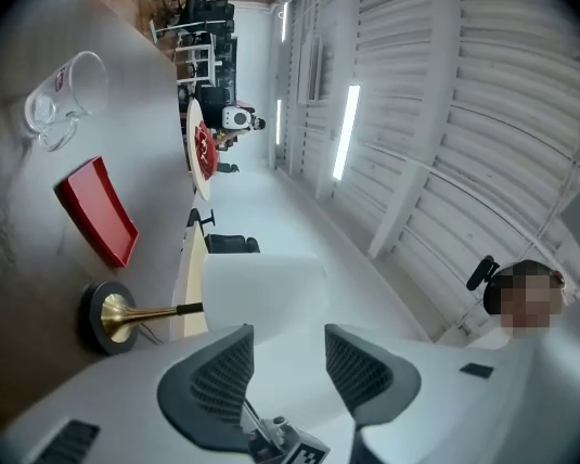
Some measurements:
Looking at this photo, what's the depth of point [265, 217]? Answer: Approximately 3244 mm.
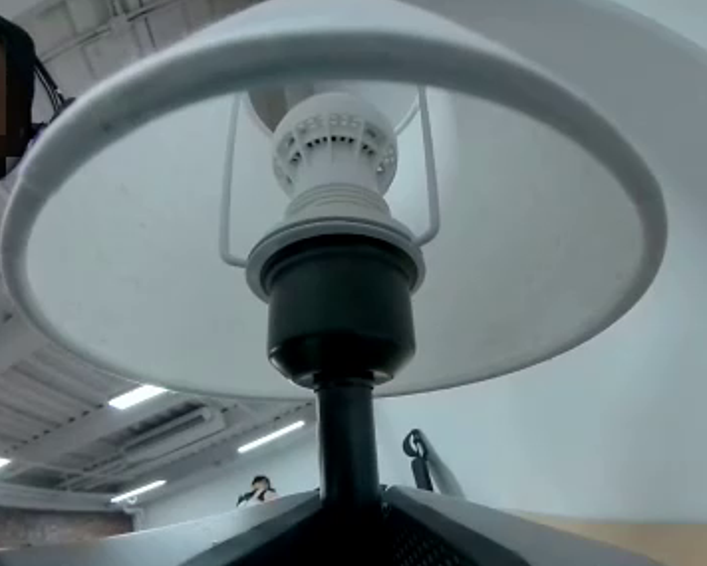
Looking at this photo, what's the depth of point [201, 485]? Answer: Approximately 4833 mm.
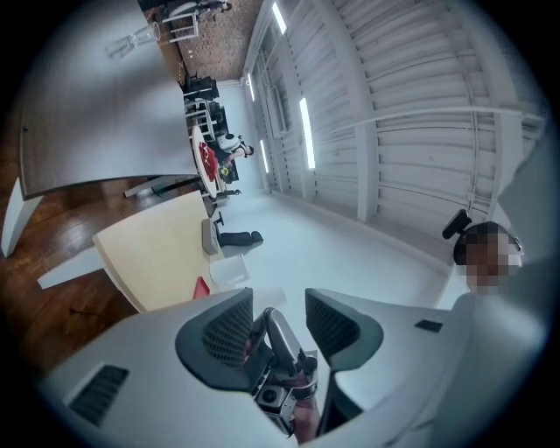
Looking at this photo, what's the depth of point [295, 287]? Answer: Approximately 1251 mm.
